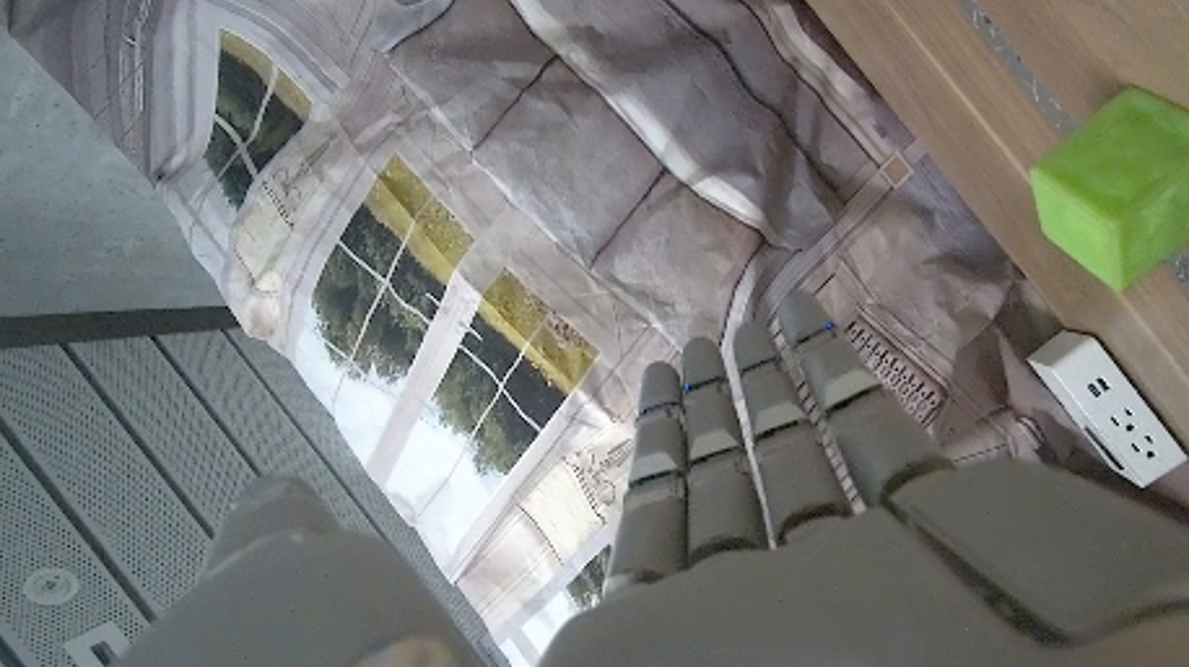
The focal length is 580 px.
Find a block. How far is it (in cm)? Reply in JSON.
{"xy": [1133, 180], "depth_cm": 26.1}
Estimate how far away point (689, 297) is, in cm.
69.5
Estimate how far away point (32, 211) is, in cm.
116.6
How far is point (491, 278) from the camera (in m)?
0.68
